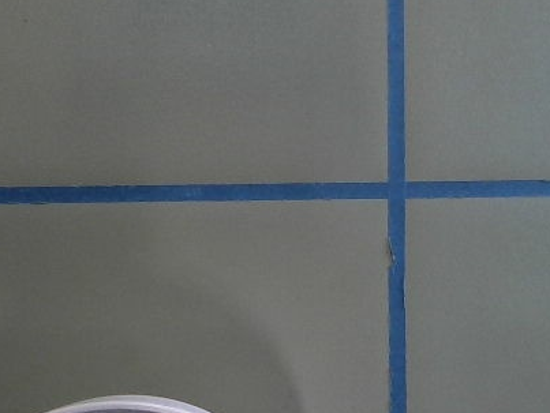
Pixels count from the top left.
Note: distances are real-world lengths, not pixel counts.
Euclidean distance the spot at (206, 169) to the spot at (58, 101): 97 mm
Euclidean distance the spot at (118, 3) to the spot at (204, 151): 101 mm
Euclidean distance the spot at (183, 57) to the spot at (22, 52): 95 mm
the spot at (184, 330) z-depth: 371 mm
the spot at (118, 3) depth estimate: 370 mm
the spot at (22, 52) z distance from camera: 365 mm
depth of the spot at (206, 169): 374 mm
